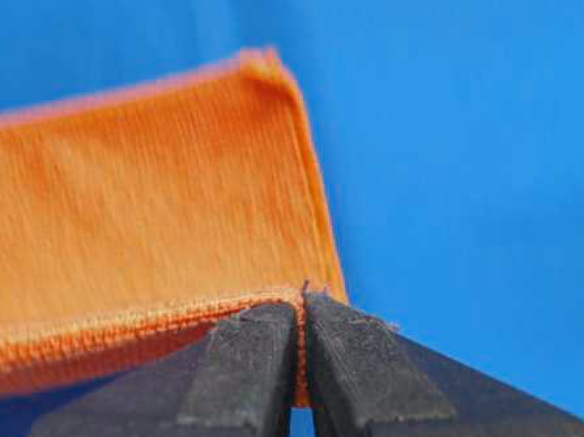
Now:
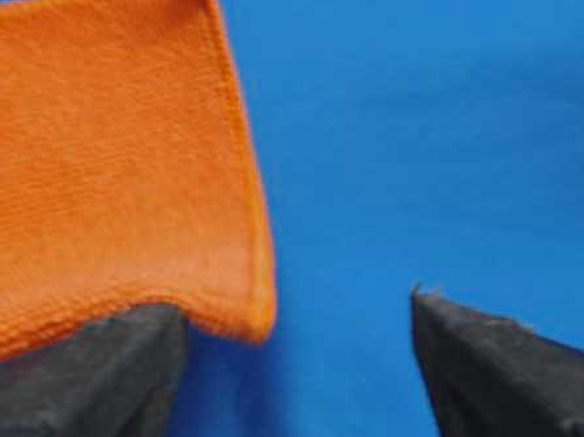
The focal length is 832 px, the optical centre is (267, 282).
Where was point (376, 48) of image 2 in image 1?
[460, 161]
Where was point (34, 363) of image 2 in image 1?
on the gripper
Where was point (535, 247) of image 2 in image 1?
out of view
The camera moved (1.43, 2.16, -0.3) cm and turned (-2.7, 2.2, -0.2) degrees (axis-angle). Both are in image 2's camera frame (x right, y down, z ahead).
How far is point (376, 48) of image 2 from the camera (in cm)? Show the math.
Same point in image 1: (460, 161)
Lens distortion: small
With the camera's turn undone = (460, 161) rotated by (2.7, -2.2, 0.2) degrees = (428, 122)
Parallax in y = 122 - 48 = 74 px
Pixels from centre = 122 - 282 = -160 px
Depth = (focal length * move down - pixels from centre * move ahead) / parallax = (832 * 2.16 - (-160) * (-0.3)) / 74 = (1797.12 - 48) / 74 = 1749.12 / 74 = 23.6 cm
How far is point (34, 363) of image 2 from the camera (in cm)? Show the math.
Same point in image 1: it moves with the camera, so can't triangulate
Estimated depth ~ 10.5 cm
